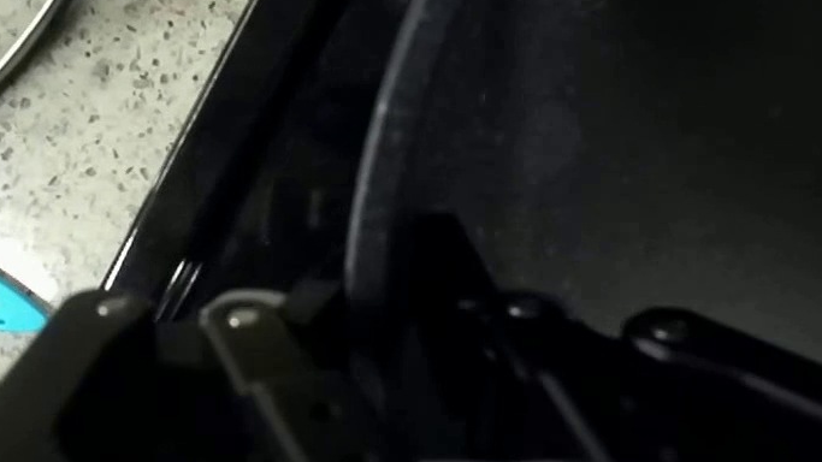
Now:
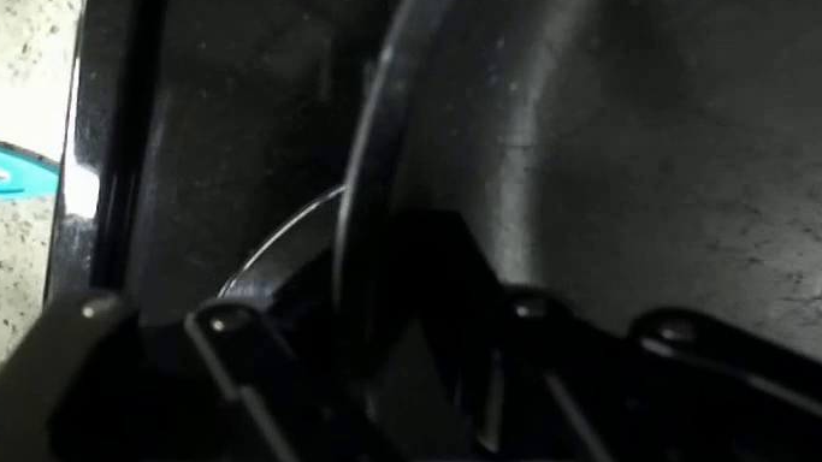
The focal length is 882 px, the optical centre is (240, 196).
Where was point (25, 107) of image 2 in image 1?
[34, 239]
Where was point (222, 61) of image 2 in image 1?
[282, 262]
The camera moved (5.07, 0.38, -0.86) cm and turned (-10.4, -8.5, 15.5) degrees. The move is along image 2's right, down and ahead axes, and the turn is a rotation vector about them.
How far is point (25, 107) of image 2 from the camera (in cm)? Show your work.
Same point in image 1: (34, 239)
Lens distortion: small
Corrected for the turn = (34, 239) rotated by (10.4, 8.5, -15.5) degrees = (164, 116)
Disparity in x = 164 - 25 = 139 px
Pixels from centre = 164 - 240 = -76 px
Depth = (focal length × move right - pixels from centre × move ahead) / disparity = (882 × 5.07 - (-76) × (-0.86)) / 139 = (4471.74 - 65.36) / 139 = 4406.38 / 139 = 31.7 cm
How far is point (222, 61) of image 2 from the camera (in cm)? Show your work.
Same point in image 1: (282, 262)
Lens distortion: small
Corrected for the turn = (282, 262) rotated by (10.4, 8.5, -15.5) degrees = (409, 71)
Disparity in x = 409 - 222 = 187 px
Pixels from centre = 409 - 240 = 169 px
Depth = (focal length × move right - pixels from centre × move ahead) / disparity = (882 × 5.07 - 169 × (-0.86)) / 187 = (4471.74 - (-145.34)) / 187 = 4617.08 / 187 = 24.7 cm
